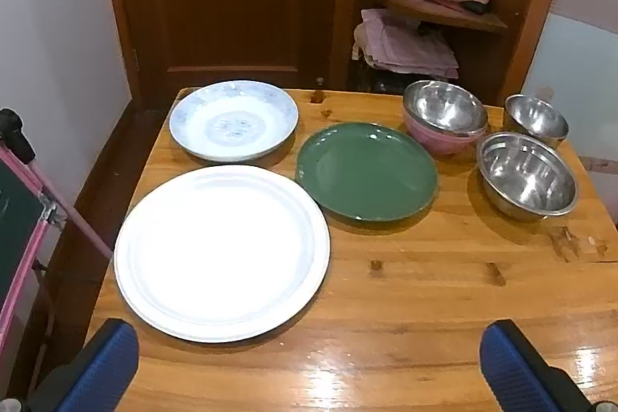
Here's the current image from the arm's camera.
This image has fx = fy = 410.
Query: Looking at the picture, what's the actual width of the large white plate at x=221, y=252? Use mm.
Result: It's about 231 millimetres across.
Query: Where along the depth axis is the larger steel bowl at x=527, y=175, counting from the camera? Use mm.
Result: Around 508 millimetres.
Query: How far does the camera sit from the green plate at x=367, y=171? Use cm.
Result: It's 51.3 centimetres away.
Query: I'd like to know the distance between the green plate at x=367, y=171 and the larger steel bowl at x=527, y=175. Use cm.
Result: Just about 23.0 centimetres.
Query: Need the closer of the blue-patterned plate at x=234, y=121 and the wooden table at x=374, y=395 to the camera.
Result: The wooden table is nearer.
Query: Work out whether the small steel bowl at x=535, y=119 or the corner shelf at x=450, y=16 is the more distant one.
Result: The corner shelf is further.
